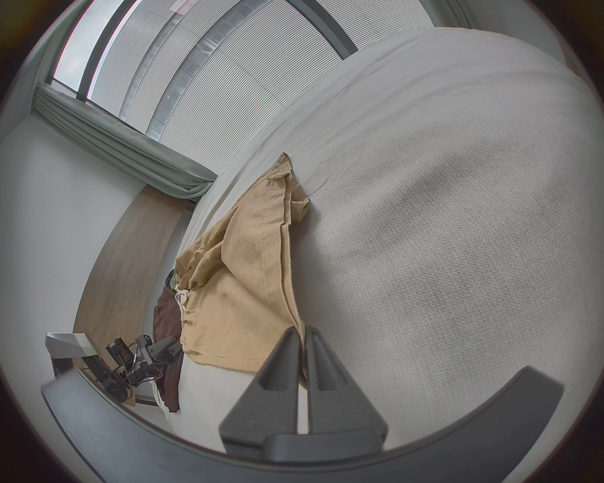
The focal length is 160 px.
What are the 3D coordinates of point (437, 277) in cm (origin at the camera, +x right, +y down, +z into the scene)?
(8.5, 2.2, 8.3)

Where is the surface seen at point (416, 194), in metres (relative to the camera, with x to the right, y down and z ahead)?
(0.091, -0.038, 0.110)

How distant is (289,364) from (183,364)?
18.07 inches

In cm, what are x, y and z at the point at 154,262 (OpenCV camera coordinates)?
(-94.6, 12.6, 82.0)

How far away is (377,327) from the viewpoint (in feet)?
0.319

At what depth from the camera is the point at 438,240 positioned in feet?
0.293

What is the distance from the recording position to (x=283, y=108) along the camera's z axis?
759 mm

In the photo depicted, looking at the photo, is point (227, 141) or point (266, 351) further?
point (227, 141)

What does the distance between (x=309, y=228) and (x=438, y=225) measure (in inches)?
4.85

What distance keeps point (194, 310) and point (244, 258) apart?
25.9 cm

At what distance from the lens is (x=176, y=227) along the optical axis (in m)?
1.041

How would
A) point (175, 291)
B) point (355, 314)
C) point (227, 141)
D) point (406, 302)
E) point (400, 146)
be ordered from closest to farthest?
point (406, 302), point (355, 314), point (400, 146), point (175, 291), point (227, 141)

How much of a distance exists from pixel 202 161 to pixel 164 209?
1.576 ft

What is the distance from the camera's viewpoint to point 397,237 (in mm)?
111

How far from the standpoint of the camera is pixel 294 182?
0.214m

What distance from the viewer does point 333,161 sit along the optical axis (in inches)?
7.94

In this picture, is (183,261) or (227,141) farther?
(227,141)

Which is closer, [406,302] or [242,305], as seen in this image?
[406,302]

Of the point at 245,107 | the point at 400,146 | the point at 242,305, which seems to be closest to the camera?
the point at 400,146

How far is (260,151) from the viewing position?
516mm

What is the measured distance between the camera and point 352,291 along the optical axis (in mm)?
120

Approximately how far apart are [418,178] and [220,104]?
1272 mm

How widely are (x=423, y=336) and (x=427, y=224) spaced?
0.246 ft
